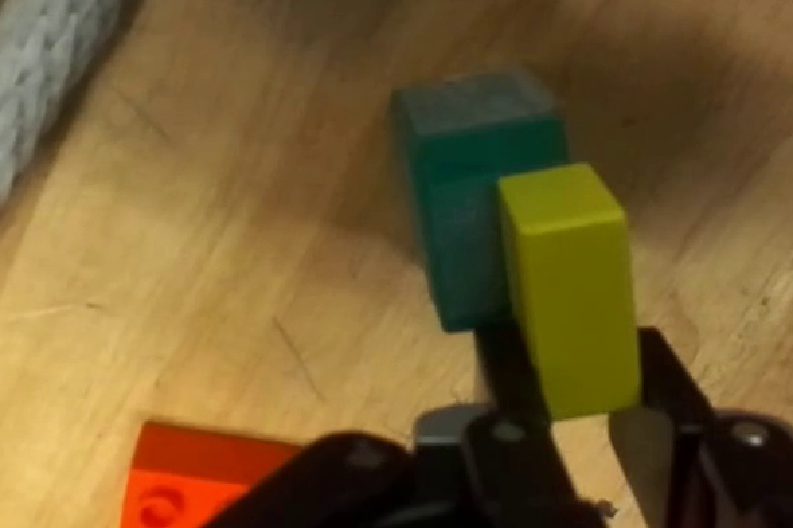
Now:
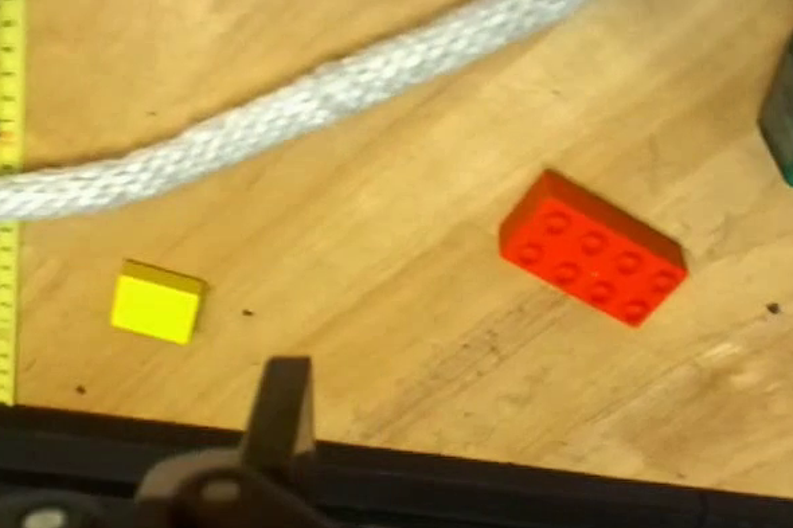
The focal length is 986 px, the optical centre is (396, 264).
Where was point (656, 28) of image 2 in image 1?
[185, 159]
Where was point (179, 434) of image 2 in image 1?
out of view
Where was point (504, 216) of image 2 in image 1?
[120, 512]
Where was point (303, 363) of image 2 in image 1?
moved
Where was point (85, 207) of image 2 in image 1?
out of view
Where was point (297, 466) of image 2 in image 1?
on the gripper
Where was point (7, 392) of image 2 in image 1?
out of view
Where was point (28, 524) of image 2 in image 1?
on the gripper
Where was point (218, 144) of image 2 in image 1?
out of view
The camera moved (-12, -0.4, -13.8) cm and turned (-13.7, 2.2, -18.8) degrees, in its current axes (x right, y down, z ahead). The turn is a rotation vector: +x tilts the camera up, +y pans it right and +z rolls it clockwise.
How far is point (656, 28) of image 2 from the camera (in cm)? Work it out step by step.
In image 1: (185, 159)
Lens distortion: small
Corrected for the turn = (185, 159) rotated by (13.7, -2.2, 18.8) degrees = (219, -164)
Shift in x = 219 - 656 = -437 px
Pixels from centre = 219 - 396 = -177 px
Depth = (focal length * move right - pixels from centre * move ahead) / shift = (986 * (-12) - (-177) * (-13.8)) / (-437) = (-11832 - 2442.6) / (-437) = -14274.6 / (-437) = 32.7 cm
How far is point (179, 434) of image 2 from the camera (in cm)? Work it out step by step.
In image 1: out of view, so can't triangulate
Depth by eye: about 44.8 cm
